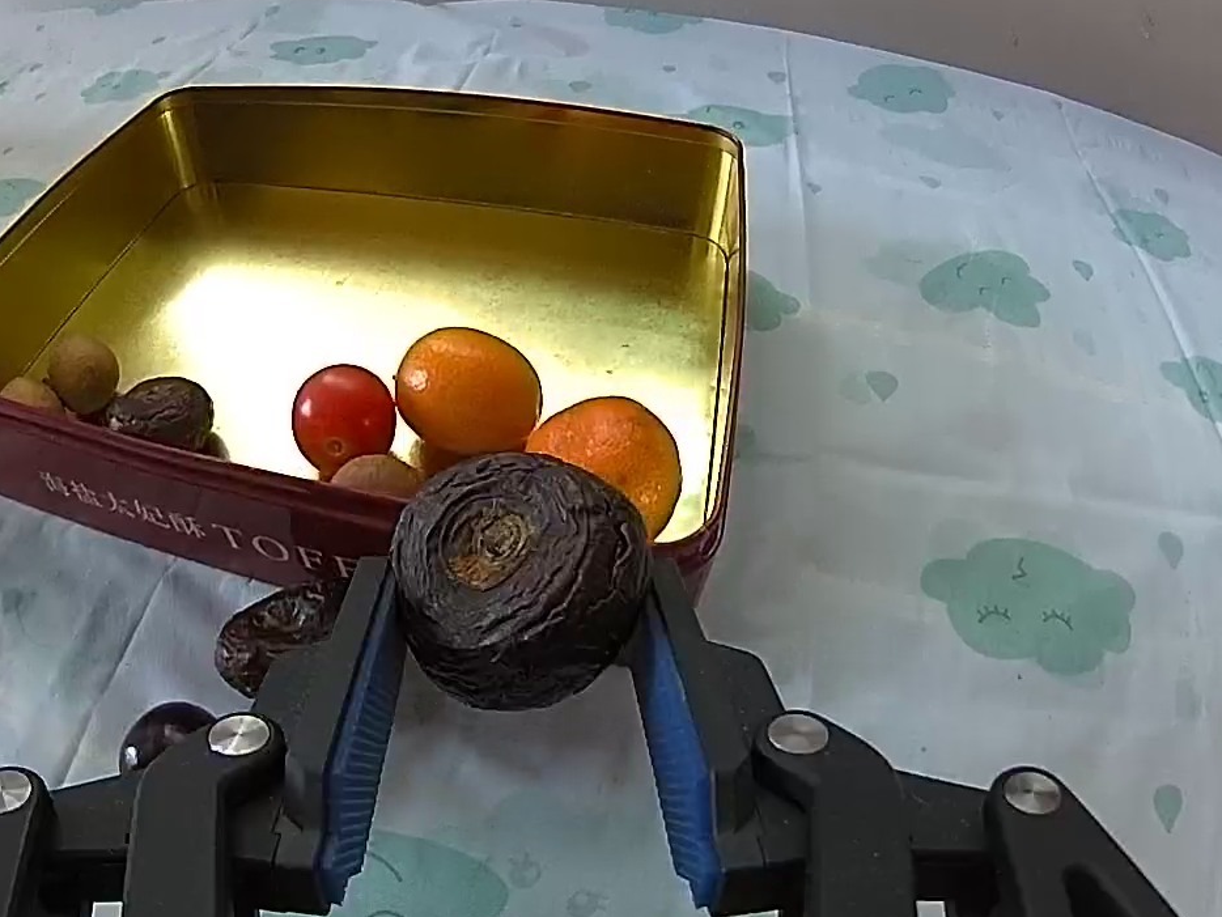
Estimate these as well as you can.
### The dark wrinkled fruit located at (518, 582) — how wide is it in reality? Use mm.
36 millimeters

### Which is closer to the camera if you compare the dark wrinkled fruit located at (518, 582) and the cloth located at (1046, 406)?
the dark wrinkled fruit

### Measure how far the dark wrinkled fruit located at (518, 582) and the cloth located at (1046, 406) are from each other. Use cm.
23.0 centimeters

